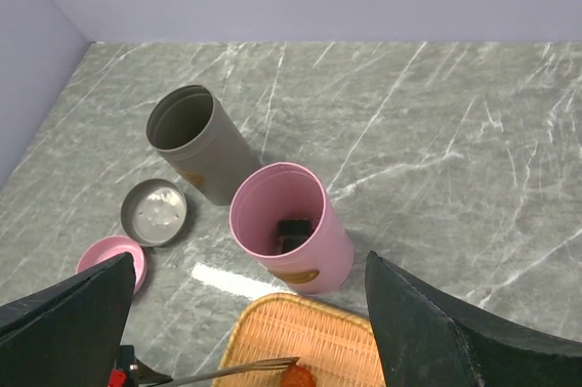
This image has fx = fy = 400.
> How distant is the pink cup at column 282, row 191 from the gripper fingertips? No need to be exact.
33cm
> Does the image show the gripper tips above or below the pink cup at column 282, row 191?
below
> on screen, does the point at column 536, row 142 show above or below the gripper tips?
above
